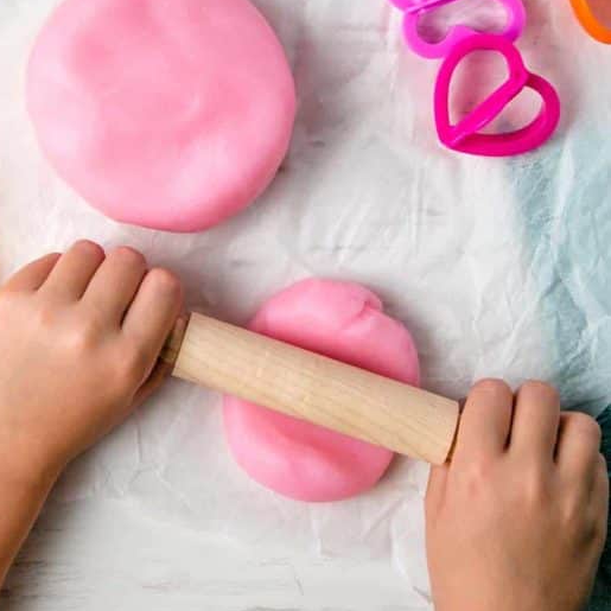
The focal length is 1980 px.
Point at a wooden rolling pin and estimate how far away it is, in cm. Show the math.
Position in the image: (312, 388)
Edges: (169, 337), (456, 434)
Apparent size = √((456 − 169)² + (434 − 337)²) = 303 px
Actual size ≈ 10.9 cm
Distance from the camera = focal length × actual size ÷ apparent size = 1980 × 10.9 ÷ 303 = 71.2 cm
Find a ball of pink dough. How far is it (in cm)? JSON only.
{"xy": [160, 96], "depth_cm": 73.5}
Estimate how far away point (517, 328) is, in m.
0.759
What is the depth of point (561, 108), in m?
0.770
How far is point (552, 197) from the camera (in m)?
0.765
